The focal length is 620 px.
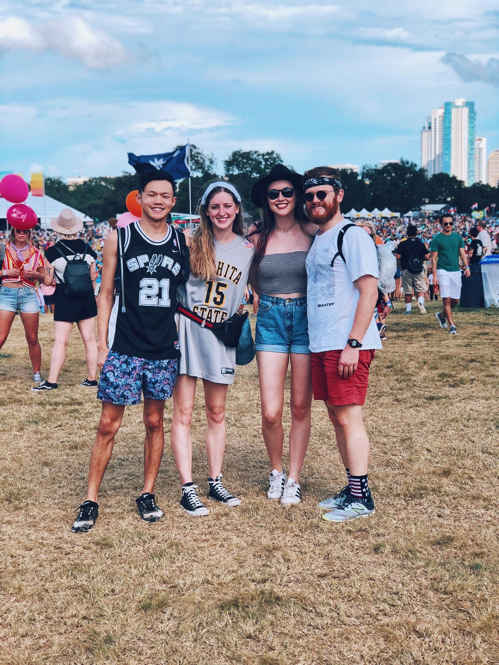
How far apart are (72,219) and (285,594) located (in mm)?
5156

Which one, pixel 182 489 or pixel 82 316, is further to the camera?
pixel 82 316

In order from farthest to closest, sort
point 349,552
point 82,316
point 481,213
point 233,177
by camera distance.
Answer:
point 233,177 > point 481,213 > point 82,316 > point 349,552

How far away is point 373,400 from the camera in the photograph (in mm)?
6531

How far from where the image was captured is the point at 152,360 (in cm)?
354

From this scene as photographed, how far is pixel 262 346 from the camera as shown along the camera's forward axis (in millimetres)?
3816

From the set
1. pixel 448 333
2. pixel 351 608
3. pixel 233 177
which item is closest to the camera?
pixel 351 608

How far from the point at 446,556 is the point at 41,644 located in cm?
199

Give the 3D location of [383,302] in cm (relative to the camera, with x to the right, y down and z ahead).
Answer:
(158, -35, 725)

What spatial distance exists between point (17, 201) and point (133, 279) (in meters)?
4.74

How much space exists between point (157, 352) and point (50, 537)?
1.21 metres

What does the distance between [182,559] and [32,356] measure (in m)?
5.02

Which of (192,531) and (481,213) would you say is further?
(481,213)

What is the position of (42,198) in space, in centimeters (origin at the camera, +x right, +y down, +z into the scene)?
(-1620, -1053, 4822)

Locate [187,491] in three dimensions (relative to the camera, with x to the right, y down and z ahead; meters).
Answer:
(-0.39, 1.00, 3.88)

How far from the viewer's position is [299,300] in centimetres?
376

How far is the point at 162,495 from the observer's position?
13.5 ft

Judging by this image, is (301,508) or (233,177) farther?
(233,177)

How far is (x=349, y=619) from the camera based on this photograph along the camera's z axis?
2.67 m

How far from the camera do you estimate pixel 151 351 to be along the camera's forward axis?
138 inches

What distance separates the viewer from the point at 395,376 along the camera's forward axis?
25.1 ft

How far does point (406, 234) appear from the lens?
13.2 metres

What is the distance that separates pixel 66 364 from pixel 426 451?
224 inches
